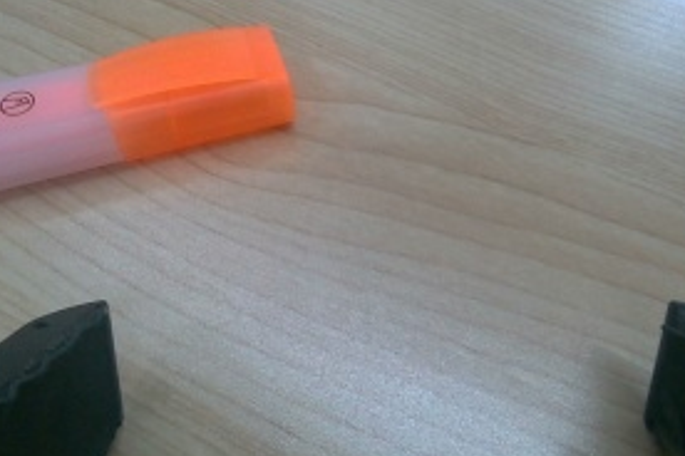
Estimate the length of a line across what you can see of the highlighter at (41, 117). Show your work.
Physical span: about 2.2 cm
Edge pixels: (32, 77), (55, 176)
Span in the image = sqrt((55 - 32)^2 + (176 - 77)^2) = 102 px
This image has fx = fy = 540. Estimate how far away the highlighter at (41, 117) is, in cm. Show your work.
Distance = focal length * physical span / span in the image = 540 * 2.2 / 102 = 11.6 cm
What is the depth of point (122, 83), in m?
0.11
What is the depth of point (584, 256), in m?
0.11
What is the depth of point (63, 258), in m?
0.11
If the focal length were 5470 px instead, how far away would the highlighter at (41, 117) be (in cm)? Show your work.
Distance = focal length * physical span / span in the image = 5470 * 2.2 / 102 = 118.0 cm
